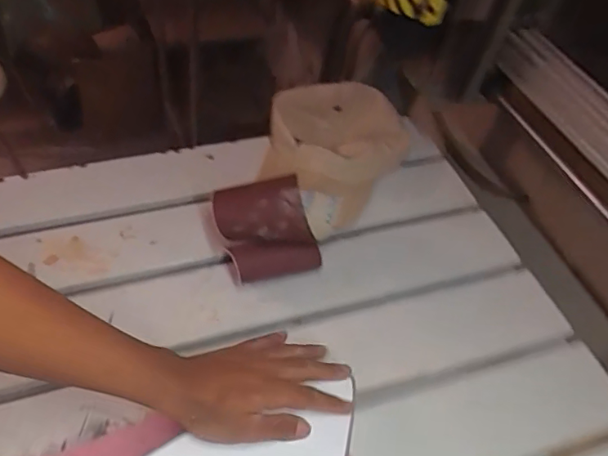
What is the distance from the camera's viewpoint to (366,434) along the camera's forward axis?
502mm

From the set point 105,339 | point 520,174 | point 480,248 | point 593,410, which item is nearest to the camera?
point 105,339

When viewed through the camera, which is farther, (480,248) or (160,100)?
(160,100)

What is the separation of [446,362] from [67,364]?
0.394 meters

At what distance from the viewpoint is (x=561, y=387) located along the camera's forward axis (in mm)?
566

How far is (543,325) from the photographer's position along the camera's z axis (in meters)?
0.615

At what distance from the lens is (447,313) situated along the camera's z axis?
617mm

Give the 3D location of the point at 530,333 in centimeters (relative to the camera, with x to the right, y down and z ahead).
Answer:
(26.2, 12.3, 60.8)

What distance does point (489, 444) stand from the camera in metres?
0.516

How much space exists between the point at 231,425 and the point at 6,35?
1642mm

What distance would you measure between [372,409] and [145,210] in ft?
1.207

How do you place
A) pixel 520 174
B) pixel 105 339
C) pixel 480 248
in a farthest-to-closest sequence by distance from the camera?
pixel 520 174 → pixel 480 248 → pixel 105 339

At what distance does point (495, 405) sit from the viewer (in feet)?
1.784

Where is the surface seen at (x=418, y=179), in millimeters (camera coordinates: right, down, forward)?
(165, -71, 746)

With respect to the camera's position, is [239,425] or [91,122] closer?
[239,425]

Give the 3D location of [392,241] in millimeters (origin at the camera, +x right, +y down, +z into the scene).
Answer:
(117, 18, 679)

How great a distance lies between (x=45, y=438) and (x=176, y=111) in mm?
1416

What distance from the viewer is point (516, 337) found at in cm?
60.3

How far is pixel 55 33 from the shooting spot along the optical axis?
5.166 feet

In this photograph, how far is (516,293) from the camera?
0.642 m

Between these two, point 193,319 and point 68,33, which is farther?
point 68,33

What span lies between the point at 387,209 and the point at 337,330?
0.680 feet
